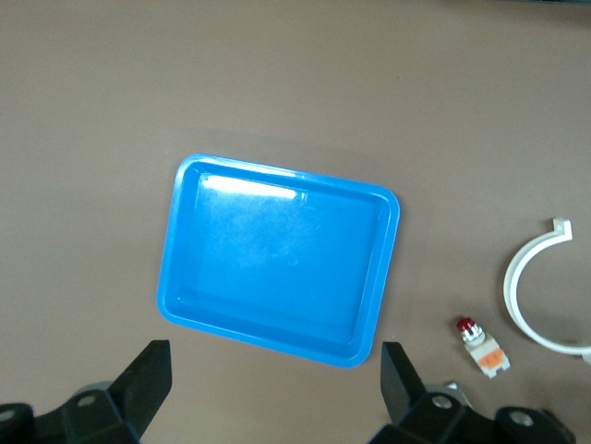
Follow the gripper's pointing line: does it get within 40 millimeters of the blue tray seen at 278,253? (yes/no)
Yes
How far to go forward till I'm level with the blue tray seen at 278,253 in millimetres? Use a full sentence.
The gripper's remaining advance to be level with the blue tray seen at 278,253 is 385 millimeters.
